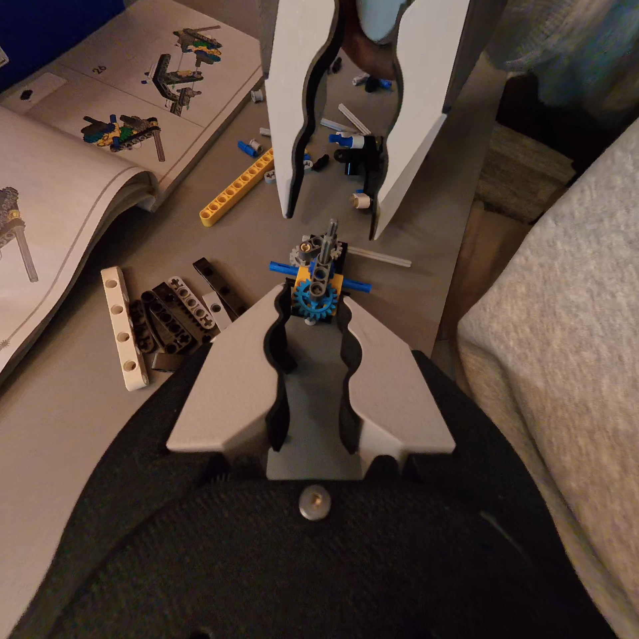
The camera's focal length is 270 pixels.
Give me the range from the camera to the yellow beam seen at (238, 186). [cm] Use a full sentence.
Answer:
The camera sees the yellow beam seen at (238, 186) at a depth of 18.4 cm.
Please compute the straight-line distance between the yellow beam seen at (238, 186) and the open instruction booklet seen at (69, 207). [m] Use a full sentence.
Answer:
The Euclidean distance from the yellow beam seen at (238, 186) to the open instruction booklet seen at (69, 207) measures 0.093 m.
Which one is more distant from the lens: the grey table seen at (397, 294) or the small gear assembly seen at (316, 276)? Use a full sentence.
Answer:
Between the grey table seen at (397, 294) and the small gear assembly seen at (316, 276), the one lying at greater depth is the grey table.
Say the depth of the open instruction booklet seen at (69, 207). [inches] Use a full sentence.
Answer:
The camera is separated from the open instruction booklet seen at (69, 207) by 5.4 in.
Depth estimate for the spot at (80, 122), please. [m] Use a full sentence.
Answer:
The depth of the spot at (80, 122) is 0.180 m.
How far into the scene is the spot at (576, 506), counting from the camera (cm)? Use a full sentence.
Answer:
Measured from the camera, the spot at (576, 506) is 12.1 cm away.
